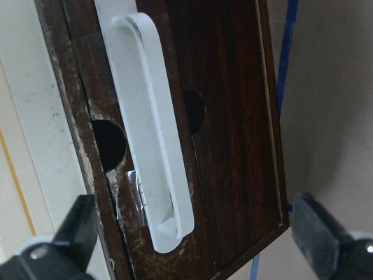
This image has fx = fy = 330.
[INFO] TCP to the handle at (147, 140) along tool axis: 0.08 m
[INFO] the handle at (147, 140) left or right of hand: left
